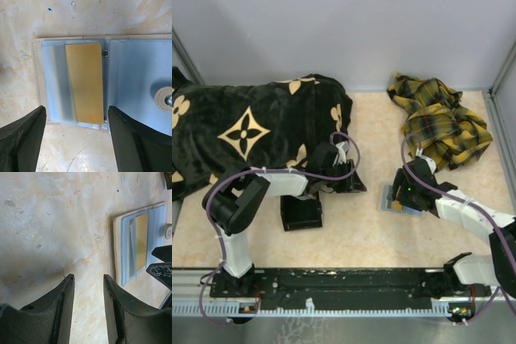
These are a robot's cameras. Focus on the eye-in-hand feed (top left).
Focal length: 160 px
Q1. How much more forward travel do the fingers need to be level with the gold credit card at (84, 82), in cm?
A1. The gold credit card at (84, 82): 2.6 centimetres.

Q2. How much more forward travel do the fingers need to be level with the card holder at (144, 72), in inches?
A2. Approximately 0.8 inches.

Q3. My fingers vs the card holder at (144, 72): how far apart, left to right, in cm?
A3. Around 6.2 centimetres right.

